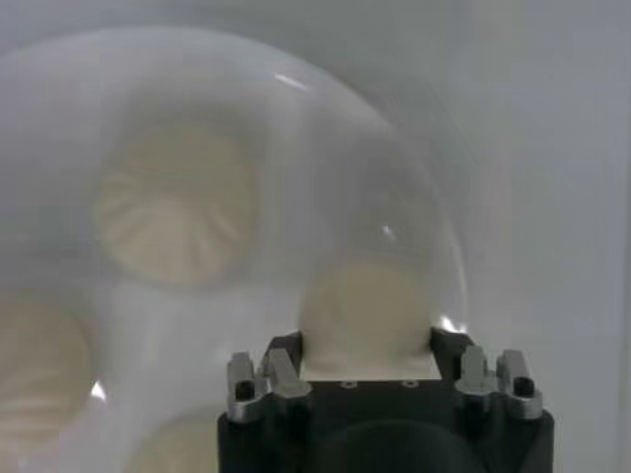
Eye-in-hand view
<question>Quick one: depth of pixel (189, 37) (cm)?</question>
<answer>23.6 centimeters</answer>
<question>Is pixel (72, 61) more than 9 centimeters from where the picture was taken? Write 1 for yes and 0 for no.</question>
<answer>1</answer>
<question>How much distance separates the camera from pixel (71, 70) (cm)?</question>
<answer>22.9 centimeters</answer>
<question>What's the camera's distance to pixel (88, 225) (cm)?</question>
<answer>26.2 centimeters</answer>
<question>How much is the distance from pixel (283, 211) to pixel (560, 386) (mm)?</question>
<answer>239 millimeters</answer>
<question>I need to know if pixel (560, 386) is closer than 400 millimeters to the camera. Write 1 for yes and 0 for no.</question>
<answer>1</answer>
